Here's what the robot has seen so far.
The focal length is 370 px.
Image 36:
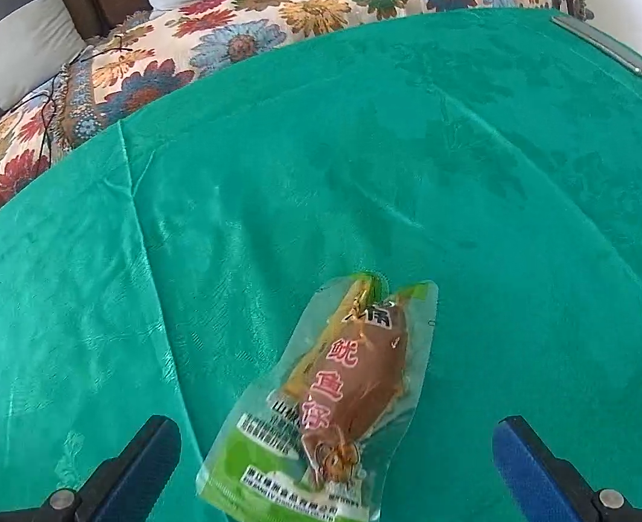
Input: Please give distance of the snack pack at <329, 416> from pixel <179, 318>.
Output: 9.6 cm
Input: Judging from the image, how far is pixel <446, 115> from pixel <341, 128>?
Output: 7.6 cm
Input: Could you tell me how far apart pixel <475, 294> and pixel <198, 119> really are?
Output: 23.9 cm
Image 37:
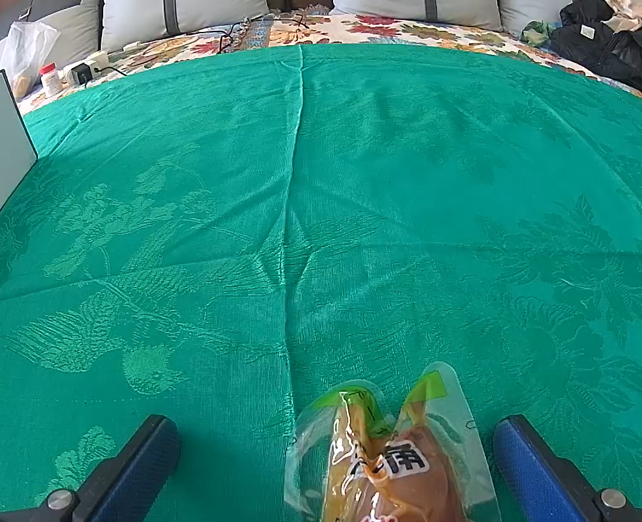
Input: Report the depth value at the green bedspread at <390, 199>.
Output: 18.2 cm
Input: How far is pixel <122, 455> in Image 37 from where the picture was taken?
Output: 7.7 cm
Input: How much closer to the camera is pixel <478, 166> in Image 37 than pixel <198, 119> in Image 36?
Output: 6.5 cm
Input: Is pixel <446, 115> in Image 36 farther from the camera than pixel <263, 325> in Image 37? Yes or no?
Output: Yes
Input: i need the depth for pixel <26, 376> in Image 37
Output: 11.9 cm
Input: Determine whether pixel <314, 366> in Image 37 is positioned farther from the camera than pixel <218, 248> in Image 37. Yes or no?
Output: No
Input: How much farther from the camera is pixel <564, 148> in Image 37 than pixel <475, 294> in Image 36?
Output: 6.9 cm
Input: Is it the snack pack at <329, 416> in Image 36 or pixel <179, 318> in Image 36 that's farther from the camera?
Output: Pixel <179, 318> in Image 36
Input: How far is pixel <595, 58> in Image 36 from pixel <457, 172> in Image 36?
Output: 34.2 cm
